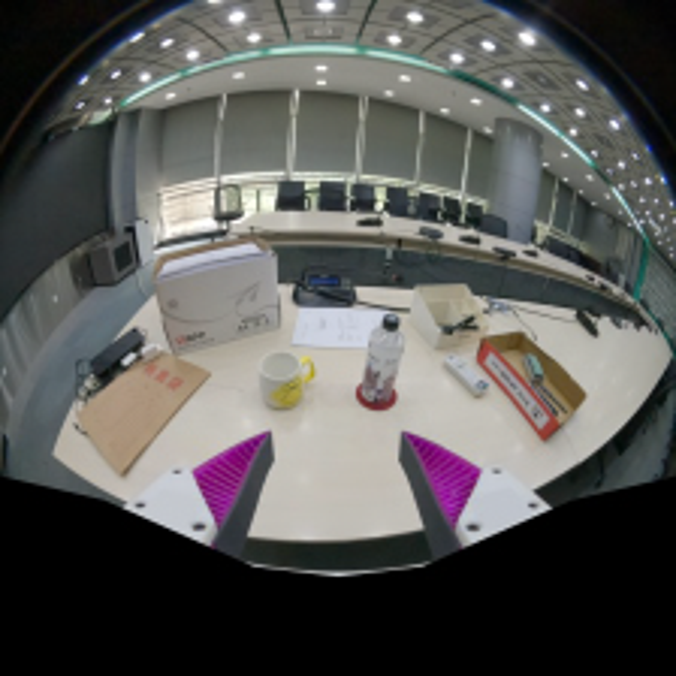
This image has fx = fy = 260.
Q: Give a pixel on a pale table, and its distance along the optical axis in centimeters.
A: (339,460), 43 cm
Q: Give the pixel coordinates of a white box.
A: (218,294)
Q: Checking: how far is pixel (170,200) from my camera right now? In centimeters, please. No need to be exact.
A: Roughly 385 cm
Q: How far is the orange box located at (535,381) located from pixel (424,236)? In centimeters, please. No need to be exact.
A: Roughly 162 cm
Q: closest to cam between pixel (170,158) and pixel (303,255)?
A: Pixel (303,255)
